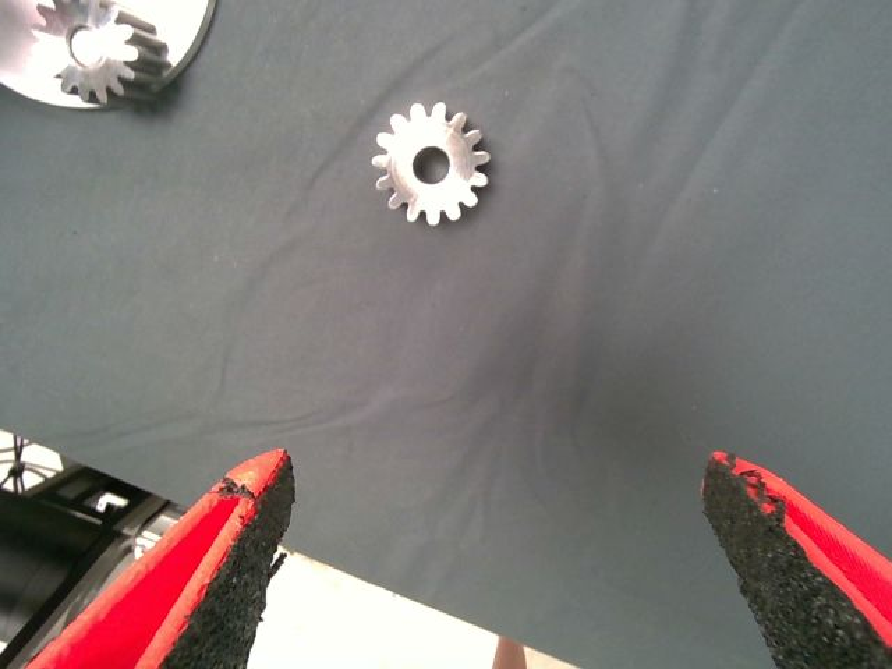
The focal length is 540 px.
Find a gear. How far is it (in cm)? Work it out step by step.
Location: (416, 133)
Opposite edges: (378, 135), (474, 187)
Apparent size = sqrt((474 - 378)^2 + (187 - 135)^2) = 109 px
True size: about 4.9 cm
Depth = focal length * true size / apparent size = 540 * 4.9 / 109 = 24.3 cm
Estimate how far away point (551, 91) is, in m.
0.241
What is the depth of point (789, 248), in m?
0.259
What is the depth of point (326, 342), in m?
0.285
